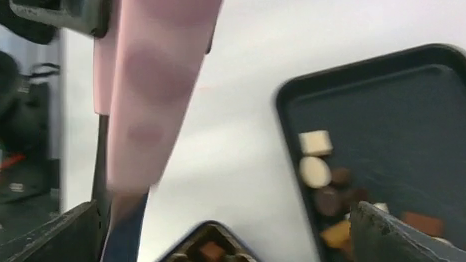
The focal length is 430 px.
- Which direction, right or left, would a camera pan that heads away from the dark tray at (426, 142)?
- left
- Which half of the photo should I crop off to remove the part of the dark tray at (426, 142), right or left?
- right
